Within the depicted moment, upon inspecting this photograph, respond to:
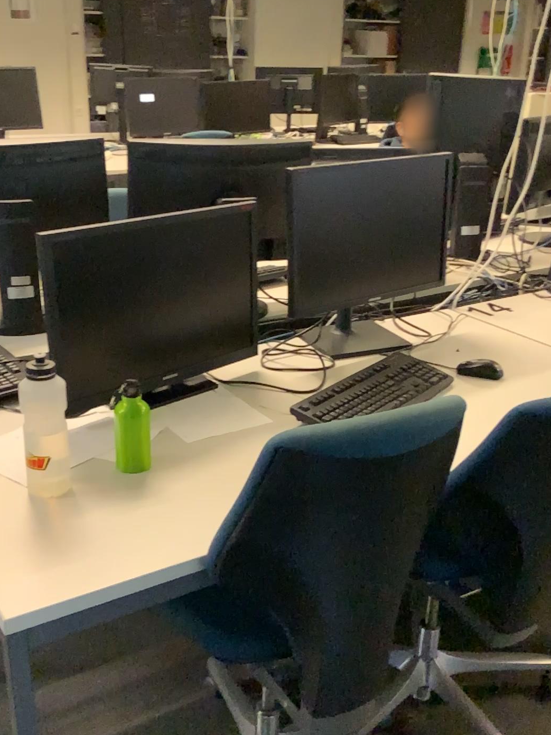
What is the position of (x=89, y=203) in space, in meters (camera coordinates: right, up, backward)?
(-0.51, 0.45, -2.31)

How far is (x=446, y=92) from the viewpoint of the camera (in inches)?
121

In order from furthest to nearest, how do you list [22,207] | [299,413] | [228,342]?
1. [22,207]
2. [228,342]
3. [299,413]

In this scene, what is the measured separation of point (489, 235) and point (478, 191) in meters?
0.51

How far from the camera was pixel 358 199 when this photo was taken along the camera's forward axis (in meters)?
2.12

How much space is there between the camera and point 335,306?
2.16 metres

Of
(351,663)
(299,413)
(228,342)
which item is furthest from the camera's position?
(228,342)

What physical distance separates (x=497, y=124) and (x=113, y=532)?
2.13 m

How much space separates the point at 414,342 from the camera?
2.28m

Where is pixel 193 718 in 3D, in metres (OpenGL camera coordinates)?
(-0.19, -0.82, -1.94)

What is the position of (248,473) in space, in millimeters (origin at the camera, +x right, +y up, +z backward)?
(-39, -151, -1196)

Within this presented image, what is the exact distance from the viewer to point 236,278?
1.99 m

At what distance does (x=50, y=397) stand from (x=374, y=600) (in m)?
0.64

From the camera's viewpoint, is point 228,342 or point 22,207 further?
point 22,207

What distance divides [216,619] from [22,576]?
40 centimetres

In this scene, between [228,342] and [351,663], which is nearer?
[351,663]

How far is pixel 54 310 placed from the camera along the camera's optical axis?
165 centimetres

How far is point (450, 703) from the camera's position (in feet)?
6.33

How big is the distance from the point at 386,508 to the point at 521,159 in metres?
1.52

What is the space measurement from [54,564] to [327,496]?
1.42ft

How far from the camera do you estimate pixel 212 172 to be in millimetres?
2358

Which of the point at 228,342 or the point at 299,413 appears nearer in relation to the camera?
the point at 299,413

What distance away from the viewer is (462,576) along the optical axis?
171 cm
